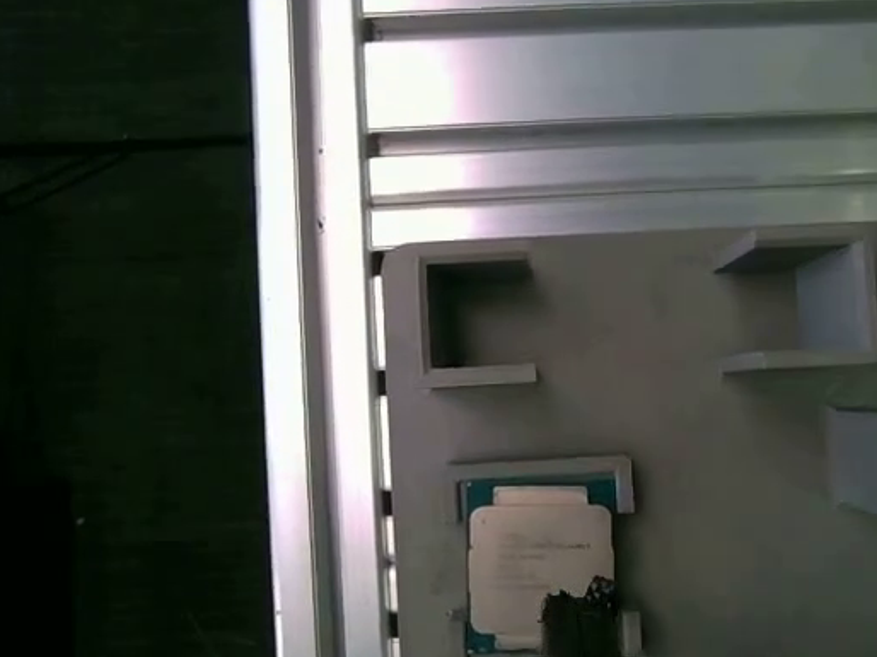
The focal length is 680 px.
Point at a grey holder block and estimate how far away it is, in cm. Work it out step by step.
Position in the image: (830, 265)
Edge pixels: (793, 233), (801, 368)
Apparent size = √((801 - 793)² + (368 - 233)²) = 135 px
Physical size ≈ 3.7 cm
Distance from the camera = focal length × physical size / apparent size = 680 × 3.7 / 135 = 18.6 cm
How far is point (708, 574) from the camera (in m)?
0.219
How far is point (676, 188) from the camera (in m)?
0.229
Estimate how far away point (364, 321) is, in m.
0.225
